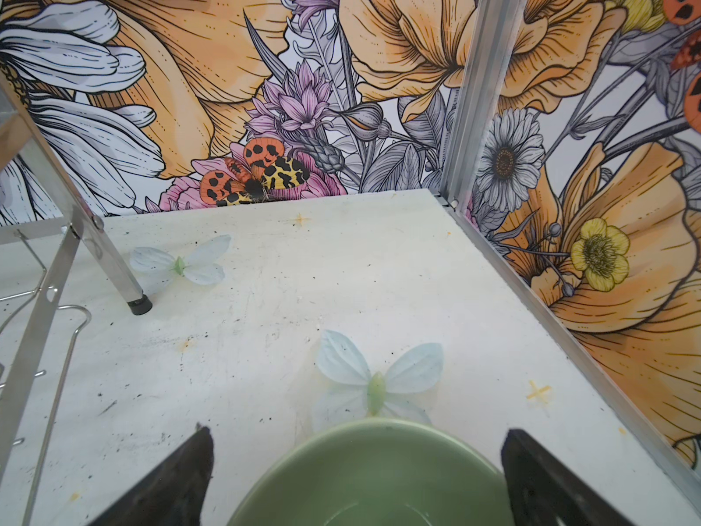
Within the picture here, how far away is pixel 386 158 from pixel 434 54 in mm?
133

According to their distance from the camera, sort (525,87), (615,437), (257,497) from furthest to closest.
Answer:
(525,87)
(615,437)
(257,497)

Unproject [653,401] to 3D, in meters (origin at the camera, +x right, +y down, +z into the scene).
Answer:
(0.262, 0.111, 0.241)

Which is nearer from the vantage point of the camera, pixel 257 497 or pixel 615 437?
pixel 257 497

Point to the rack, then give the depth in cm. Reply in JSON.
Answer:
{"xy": [137, 305], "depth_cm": 26.4}

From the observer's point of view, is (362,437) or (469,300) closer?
(362,437)

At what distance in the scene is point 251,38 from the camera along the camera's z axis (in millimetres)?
340

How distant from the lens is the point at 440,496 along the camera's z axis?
104 millimetres

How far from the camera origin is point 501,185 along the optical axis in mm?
403

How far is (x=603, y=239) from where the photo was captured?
27.4 centimetres

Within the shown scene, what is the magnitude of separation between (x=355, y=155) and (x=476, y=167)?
184mm

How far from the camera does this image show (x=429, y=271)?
31.7 cm

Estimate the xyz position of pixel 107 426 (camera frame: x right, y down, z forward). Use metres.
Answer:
(-0.162, 0.102, 0.196)

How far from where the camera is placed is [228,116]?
0.379 metres

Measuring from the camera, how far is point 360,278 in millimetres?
306

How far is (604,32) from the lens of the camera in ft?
0.858

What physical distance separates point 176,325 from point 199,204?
0.228 metres

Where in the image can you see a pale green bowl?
[374,474]

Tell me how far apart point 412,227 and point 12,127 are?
33.4cm
